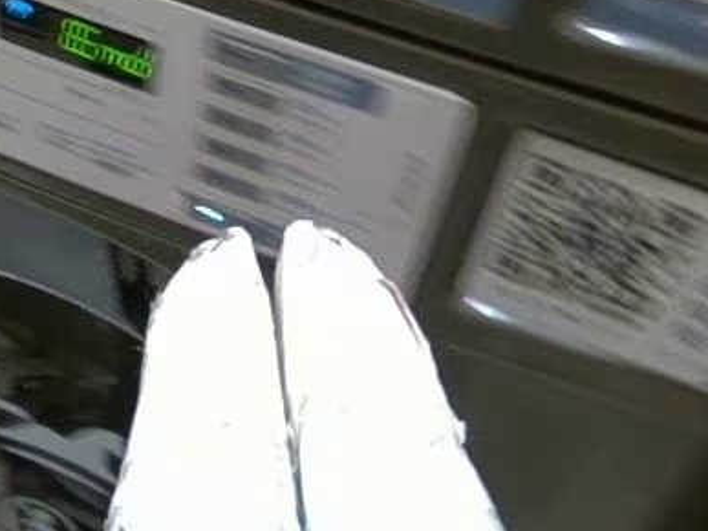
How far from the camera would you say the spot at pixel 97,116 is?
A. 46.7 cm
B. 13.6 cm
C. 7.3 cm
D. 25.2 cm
A
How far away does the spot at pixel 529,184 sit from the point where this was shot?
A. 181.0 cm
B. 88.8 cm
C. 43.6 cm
C
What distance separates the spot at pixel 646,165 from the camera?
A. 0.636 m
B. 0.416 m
B
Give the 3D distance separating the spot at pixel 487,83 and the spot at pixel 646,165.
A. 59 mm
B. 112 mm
A
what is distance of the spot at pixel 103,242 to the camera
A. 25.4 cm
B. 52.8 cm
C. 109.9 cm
B
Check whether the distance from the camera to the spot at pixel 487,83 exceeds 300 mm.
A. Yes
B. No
A
